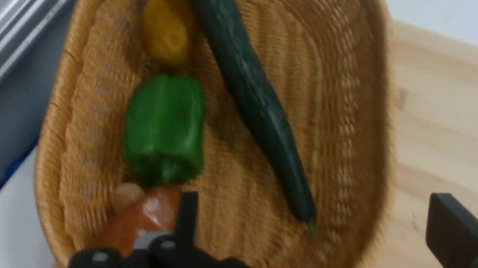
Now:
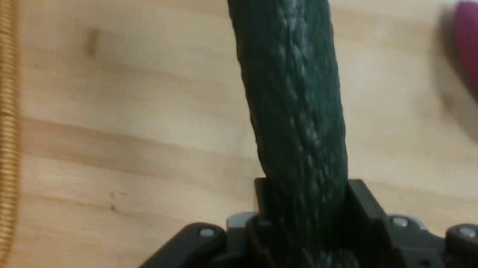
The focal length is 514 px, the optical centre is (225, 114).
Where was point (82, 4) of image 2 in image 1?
[394, 72]
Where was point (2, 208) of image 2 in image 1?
[388, 188]
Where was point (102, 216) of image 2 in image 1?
[405, 229]
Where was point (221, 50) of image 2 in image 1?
out of view
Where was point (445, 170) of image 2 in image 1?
out of view
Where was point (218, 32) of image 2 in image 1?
out of view
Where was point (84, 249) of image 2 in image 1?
[390, 252]
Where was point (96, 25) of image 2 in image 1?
[405, 88]
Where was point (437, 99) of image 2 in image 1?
out of view
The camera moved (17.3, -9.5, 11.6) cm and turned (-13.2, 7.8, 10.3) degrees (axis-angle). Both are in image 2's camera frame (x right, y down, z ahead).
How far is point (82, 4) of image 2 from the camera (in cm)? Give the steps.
In image 1: (394, 72)
Lens distortion: small
Without the rotation = (394, 72) rotated by (13.2, -7.8, -10.3) degrees = (305, -72)
Shift in x = 305 − 82 = 223 px
Pixels from centre = 305 − 225 = 80 px
Depth = (focal length × move right − pixels from centre × move ahead) ÷ shift = (514 × 17.3 − 80 × 11.6) ÷ 223 = (8892.2 − 928) ÷ 223 = 7964.2 ÷ 223 = 35.7 cm
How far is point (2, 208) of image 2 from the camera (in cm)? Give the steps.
In image 1: (388, 188)
Lens distortion: small
Without the rotation = (388, 188) rotated by (13.2, -7.8, -10.3) degrees = (313, 46)
Shift in x = 313 − 2 = 311 px
Pixels from centre = 313 − 225 = 88 px
Depth = (focal length × move right − pixels from centre × move ahead) ÷ shift = (514 × 17.3 − 88 × 11.6) ÷ 311 = (8892.2 − 1020.8) ÷ 311 = 7871.4 ÷ 311 = 25.3 cm
